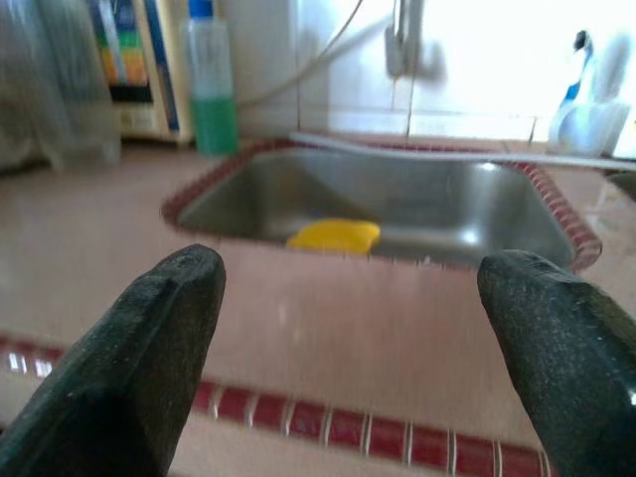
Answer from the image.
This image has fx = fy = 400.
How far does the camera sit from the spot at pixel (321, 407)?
roughly 19.8 cm

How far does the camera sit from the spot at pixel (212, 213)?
roughly 50.4 cm

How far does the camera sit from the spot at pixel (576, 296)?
roughly 7.0 cm

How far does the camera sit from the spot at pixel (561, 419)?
roughly 7.0 cm

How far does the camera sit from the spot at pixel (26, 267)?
roughly 32.0 cm

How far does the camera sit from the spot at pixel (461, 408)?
roughly 19.5 cm

